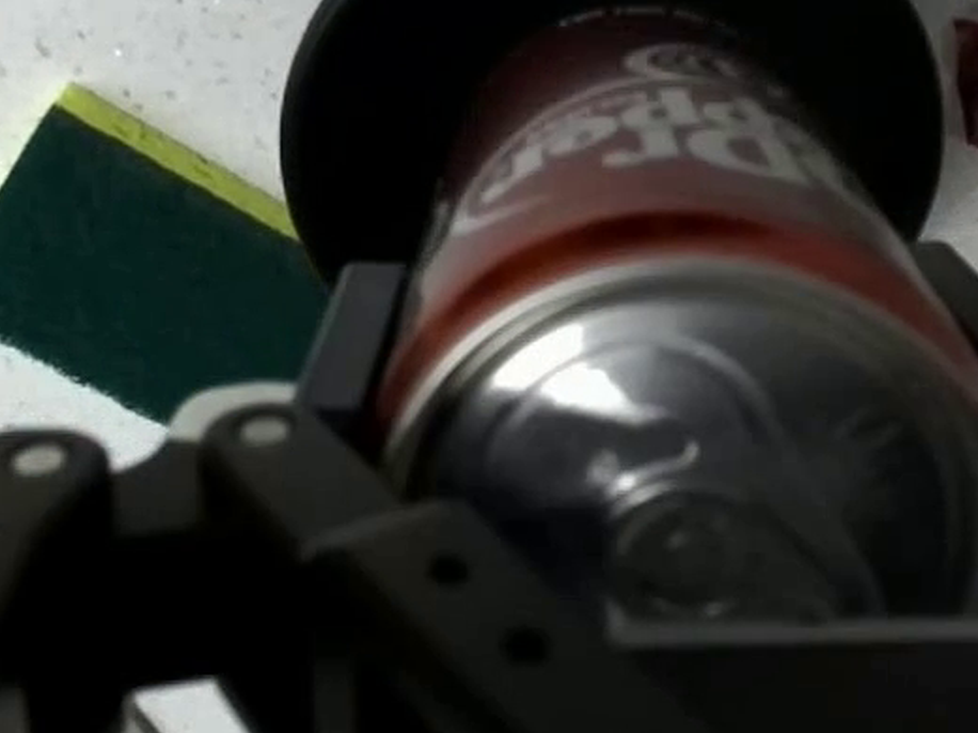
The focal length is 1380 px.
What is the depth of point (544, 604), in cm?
9.2
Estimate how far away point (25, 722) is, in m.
0.090
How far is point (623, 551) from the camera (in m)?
0.120
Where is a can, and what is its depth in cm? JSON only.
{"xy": [689, 376], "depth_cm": 12.1}
